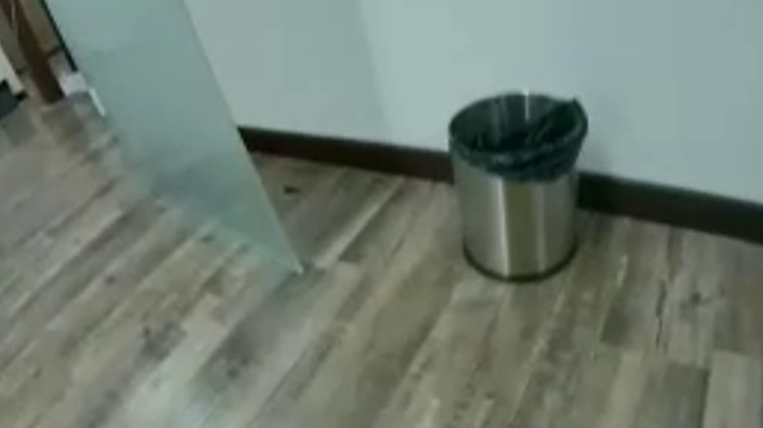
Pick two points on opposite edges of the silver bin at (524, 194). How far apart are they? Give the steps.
Actual span ≈ 37.3 cm
Opposite edges: (518, 93), (518, 280)
Apparent span = 280 - 93 = 187 px
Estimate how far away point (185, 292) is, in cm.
99.8
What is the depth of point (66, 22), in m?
0.91
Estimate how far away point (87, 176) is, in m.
1.58
